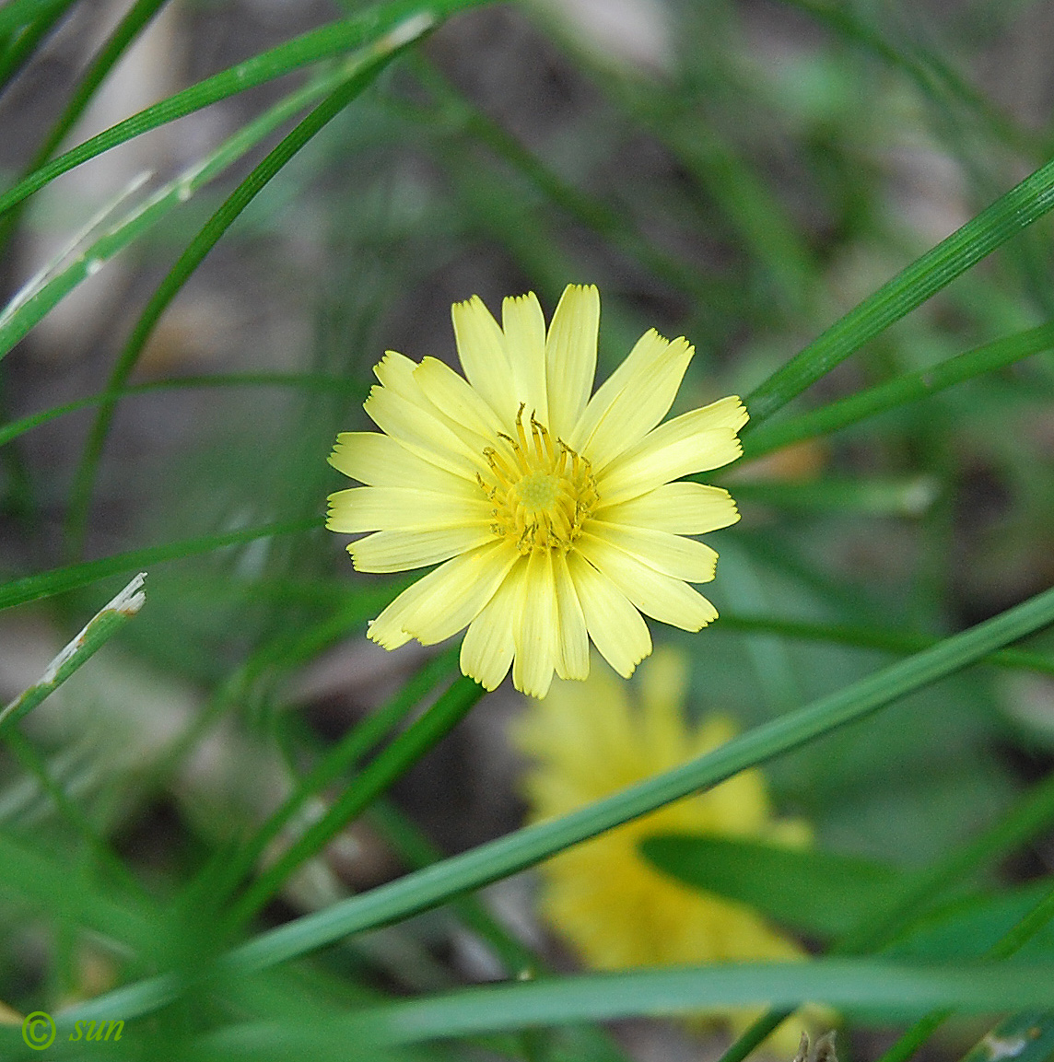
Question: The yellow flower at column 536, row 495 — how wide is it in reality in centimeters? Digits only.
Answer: 2.2

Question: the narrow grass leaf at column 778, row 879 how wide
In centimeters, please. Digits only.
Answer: 0.5

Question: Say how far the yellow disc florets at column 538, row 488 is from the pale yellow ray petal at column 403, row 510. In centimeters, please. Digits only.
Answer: 0.7

